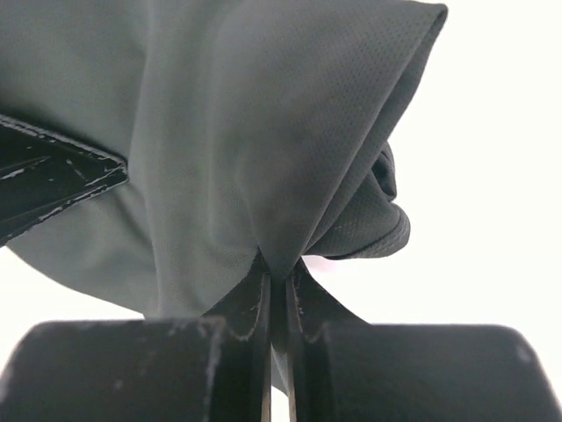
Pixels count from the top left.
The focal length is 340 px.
The distance from the camera to the spot at pixel (389, 41) comes out to 9 cm.
The distance from the camera to the spot at pixel (171, 215) comes out to 15 cm.
The distance from the camera to the spot at pixel (294, 106) comes out to 11 cm.
The distance from the camera to the spot at pixel (262, 184) comes out to 11 cm.
The distance from the camera to the spot at pixel (542, 239) comes out to 29 cm.
The distance from the camera to the spot at pixel (268, 185) comes out to 11 cm.
Measured from the camera, the spot at pixel (40, 79) is 14 cm away.
As the crow flies, the spot at pixel (542, 239) to the spot at pixel (171, 215) is 30 cm.
